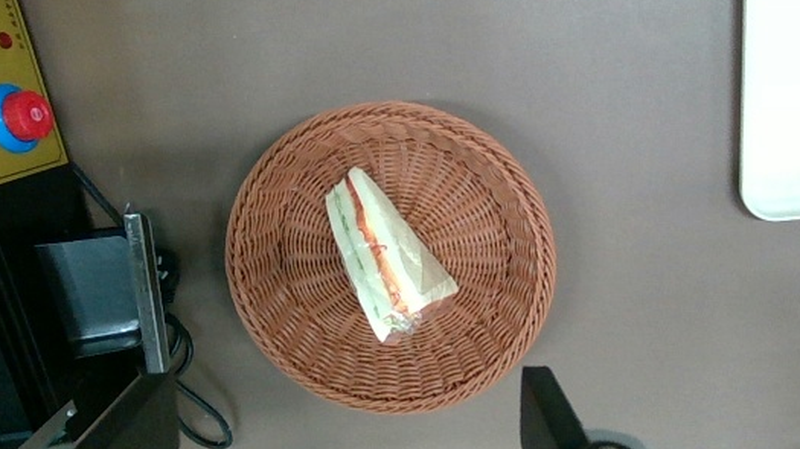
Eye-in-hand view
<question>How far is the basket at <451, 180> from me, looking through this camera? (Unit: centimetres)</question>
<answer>54.4 centimetres</answer>
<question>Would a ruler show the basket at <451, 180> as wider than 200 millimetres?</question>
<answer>yes</answer>
